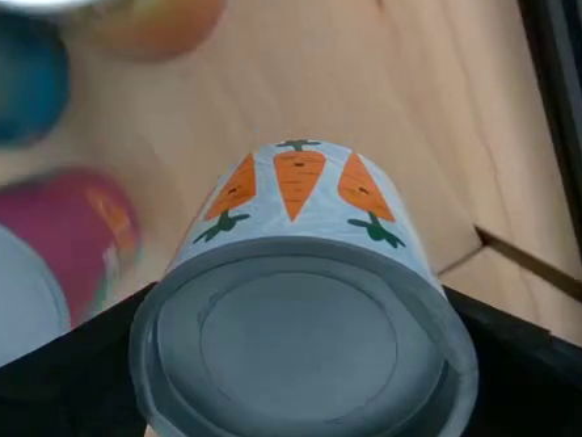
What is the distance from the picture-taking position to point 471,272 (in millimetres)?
263

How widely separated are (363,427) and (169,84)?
188 millimetres

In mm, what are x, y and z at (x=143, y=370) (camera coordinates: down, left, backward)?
(29, 28, -78)

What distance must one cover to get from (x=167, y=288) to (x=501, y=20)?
0.238 metres

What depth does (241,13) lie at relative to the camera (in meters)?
0.216

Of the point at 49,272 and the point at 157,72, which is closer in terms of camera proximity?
the point at 49,272

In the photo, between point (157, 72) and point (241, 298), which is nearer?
point (241, 298)

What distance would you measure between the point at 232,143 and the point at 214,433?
167 millimetres

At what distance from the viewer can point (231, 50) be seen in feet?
0.719

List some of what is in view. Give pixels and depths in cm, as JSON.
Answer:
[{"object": "carrot-label can", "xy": [296, 196], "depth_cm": 8.1}]

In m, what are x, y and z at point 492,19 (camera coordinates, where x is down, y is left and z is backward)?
(-0.104, -0.105, -0.233)

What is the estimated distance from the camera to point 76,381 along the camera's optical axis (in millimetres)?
60

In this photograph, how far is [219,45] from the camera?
8.58 inches

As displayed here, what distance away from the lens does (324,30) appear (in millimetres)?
223

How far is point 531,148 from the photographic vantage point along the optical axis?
0.251m

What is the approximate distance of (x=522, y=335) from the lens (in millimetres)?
77

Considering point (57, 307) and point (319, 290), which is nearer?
point (319, 290)
